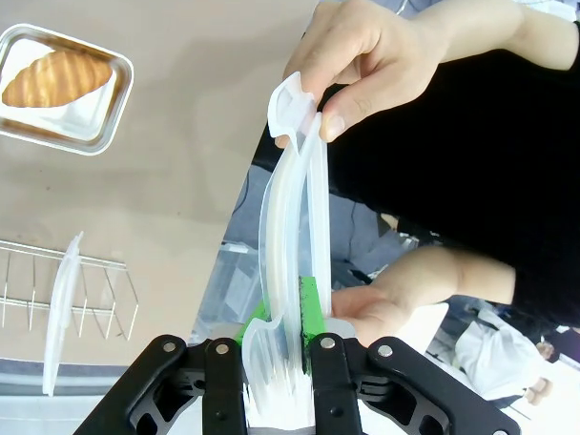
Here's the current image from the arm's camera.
<question>Distance of pixel (131, 321) from the lens?</question>
<answer>Pixel (131, 321) sits about 0.53 m away.</answer>
<question>Quick one: depth of pixel (432, 323)?</question>
<answer>It's about 1.47 m away.</answer>
<question>From where the camera is, is pixel (344, 399) the more distant one compared to pixel (346, 229)? Return a boolean.</question>
<answer>False</answer>
<question>For pixel (398, 248) and pixel (114, 372), which is farther from the camera?</question>
<answer>Pixel (398, 248) is further.</answer>
<question>What's the camera depth reading for pixel (231, 114)?</question>
<answer>I'd estimate 0.52 m.</answer>
<question>Estimate how far pixel (114, 372) lies from pixel (432, 323) in the physical scene.</question>
<answer>Looks like 1.60 m.</answer>
<question>Pixel (346, 229) from pixel (344, 399), distance?</question>
<answer>Around 2.20 m.</answer>
